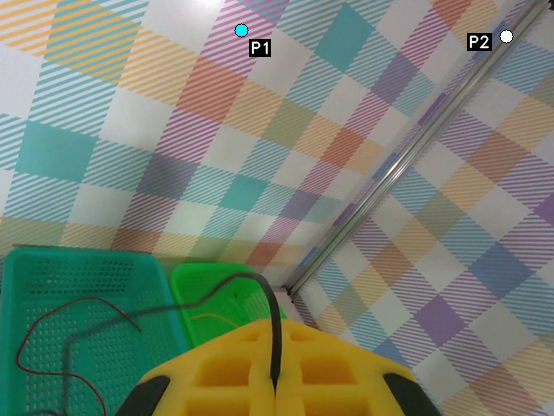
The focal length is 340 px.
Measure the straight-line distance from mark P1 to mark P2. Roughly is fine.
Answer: From mark P1 to mark P2 it is 62cm.
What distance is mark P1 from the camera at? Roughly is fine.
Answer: The range from the camera to mark P1 is 49cm.
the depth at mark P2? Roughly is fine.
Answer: The range from the camera to mark P2 is 74cm.
